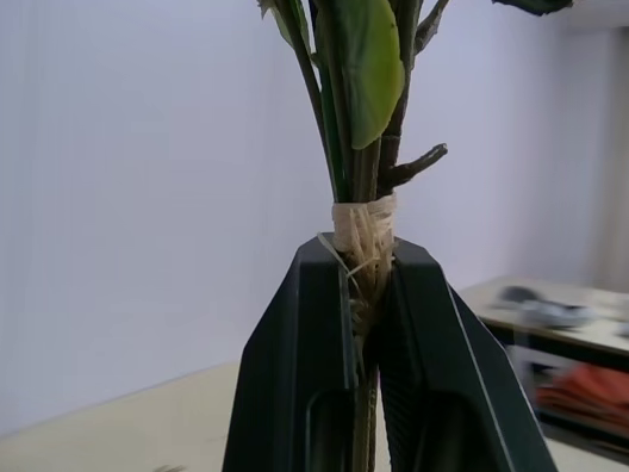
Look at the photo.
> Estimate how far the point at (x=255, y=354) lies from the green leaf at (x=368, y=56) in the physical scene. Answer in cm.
4.9 cm
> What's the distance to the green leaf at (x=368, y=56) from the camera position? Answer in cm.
7.4 cm
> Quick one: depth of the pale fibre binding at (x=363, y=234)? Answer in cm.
7.8 cm
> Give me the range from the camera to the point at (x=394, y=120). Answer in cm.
7.8 cm
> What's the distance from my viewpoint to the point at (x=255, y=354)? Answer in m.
0.065 m
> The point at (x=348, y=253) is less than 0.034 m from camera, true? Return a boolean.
false
